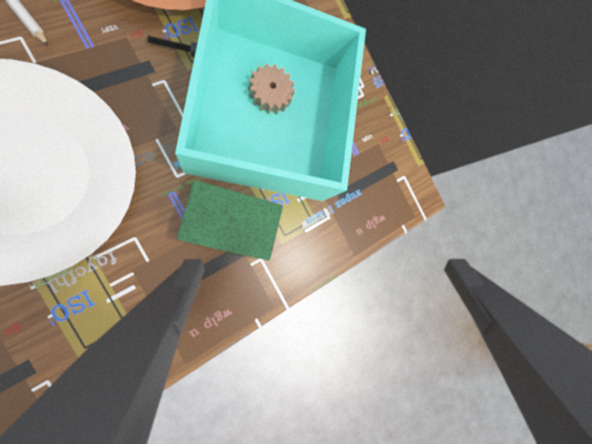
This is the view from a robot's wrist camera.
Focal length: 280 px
Can you estimate how far the hex key seen at (x=320, y=222) is from the pencil seen at (x=27, y=19) (cm)? Answer in JSON.
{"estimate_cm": 37.0}
What's the camera depth reading for the bin seen at (x=287, y=133) (cm)? Answer in JSON.
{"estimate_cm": 35.6}
Tell me how far into the scene the sponge seen at (x=229, y=221) sits, measured from the camera. Report lengths in cm. Answer in JSON.
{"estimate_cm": 29.4}
Depth to the pencil seen at (x=27, y=19), please. Report lengths in cm. Answer in JSON.
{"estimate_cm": 28.3}
Measure the bin seen at (x=287, y=133) to the bolt seen at (x=174, y=44), straight line. Report lengths in cm. Answer in JSON.
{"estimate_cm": 15.9}
